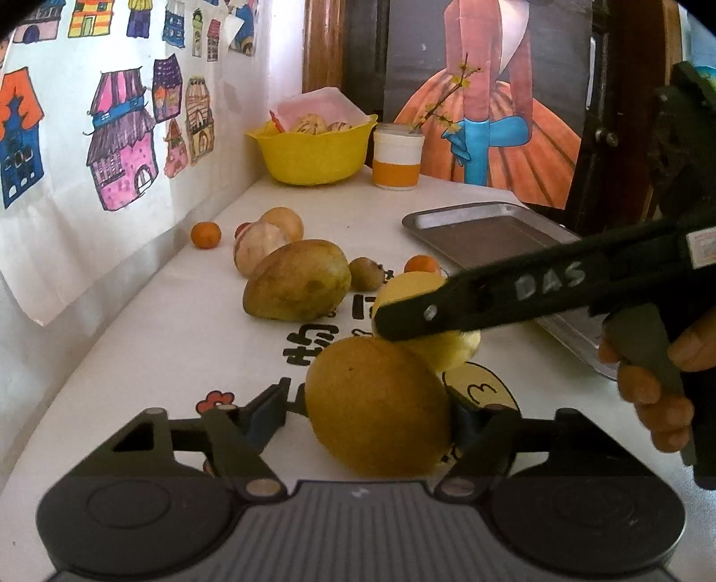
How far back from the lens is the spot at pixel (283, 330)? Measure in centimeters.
21.8 cm
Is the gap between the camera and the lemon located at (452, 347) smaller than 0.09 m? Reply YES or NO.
NO
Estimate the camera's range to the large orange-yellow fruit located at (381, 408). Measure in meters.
0.110 m
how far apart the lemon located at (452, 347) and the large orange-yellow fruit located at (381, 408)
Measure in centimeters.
6.9 cm
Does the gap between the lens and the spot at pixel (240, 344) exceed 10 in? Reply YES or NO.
NO
